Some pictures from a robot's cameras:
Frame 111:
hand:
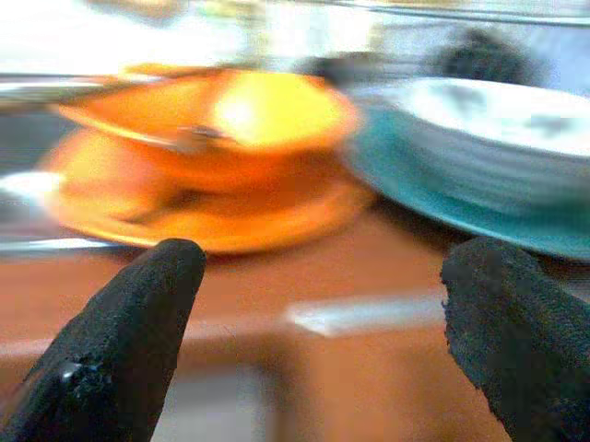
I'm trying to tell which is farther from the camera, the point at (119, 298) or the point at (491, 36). the point at (491, 36)
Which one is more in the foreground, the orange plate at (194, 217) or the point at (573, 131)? the orange plate at (194, 217)
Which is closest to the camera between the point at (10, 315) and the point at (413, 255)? the point at (10, 315)
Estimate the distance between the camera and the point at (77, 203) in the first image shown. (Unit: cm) 22.2 cm
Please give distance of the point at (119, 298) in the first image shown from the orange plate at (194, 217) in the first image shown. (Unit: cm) 16.7 cm
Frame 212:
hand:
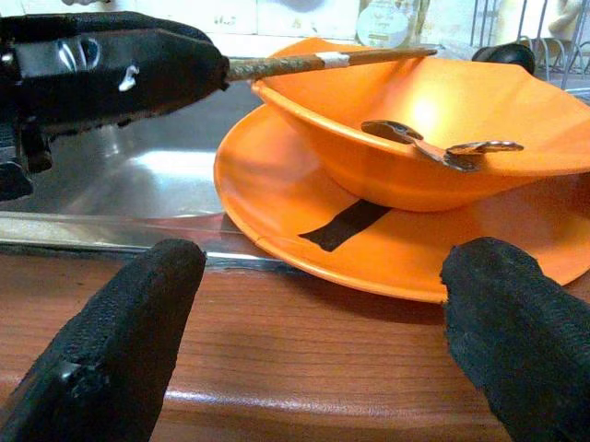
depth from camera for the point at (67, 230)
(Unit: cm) 19.0 cm
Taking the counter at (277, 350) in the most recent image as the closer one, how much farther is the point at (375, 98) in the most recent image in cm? 13.0 cm
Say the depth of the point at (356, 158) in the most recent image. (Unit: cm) 16.0 cm
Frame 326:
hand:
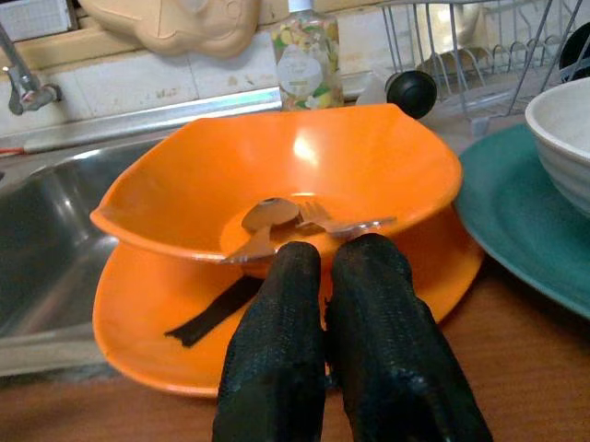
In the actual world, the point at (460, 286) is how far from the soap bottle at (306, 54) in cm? 35.1 cm
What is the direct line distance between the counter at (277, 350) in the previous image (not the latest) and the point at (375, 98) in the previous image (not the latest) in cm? 20.0 cm
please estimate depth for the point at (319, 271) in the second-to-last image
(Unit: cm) 13.8 cm
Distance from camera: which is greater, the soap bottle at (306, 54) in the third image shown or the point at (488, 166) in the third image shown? the soap bottle at (306, 54) in the third image shown
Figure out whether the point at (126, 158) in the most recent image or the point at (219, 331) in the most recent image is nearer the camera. the point at (219, 331) in the most recent image
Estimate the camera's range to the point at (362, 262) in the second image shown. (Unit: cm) 15.8 cm
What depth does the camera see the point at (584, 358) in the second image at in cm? 5.7 cm
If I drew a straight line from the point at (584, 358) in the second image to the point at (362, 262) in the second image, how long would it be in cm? 10.2 cm
